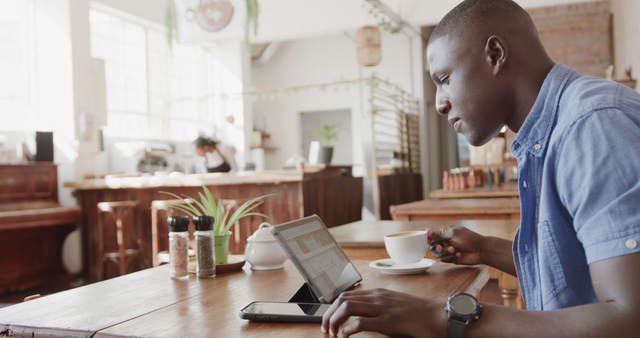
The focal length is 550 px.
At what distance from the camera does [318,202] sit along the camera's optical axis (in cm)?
585

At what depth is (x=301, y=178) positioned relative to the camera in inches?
209

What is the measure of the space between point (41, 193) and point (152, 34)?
151 inches

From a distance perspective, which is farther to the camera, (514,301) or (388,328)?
(514,301)

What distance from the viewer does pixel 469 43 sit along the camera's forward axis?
3.50 feet

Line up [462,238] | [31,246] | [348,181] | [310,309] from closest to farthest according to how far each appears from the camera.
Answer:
[310,309] → [462,238] → [31,246] → [348,181]

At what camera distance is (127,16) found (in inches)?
314

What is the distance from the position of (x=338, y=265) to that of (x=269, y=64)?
1071 cm

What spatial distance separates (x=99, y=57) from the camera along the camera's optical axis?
7.53 m

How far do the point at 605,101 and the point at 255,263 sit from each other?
1.07 metres

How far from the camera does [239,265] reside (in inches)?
64.5

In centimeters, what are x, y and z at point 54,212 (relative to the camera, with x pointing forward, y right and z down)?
(557, -266, 44)

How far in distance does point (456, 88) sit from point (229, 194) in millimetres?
4783

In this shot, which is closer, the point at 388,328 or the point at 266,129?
the point at 388,328

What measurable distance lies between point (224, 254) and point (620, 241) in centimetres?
114

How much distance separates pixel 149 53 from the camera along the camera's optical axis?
8.67 m

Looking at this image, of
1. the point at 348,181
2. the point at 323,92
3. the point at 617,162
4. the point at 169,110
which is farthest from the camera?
the point at 323,92

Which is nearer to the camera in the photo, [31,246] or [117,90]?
[31,246]

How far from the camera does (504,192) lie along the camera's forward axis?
539 centimetres

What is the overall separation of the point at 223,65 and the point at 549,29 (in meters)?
5.45

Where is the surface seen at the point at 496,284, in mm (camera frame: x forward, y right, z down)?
(4727, 1502, 982)

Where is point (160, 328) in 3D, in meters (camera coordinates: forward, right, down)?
(1.02, -0.29, 0.29)

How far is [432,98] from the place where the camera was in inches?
435
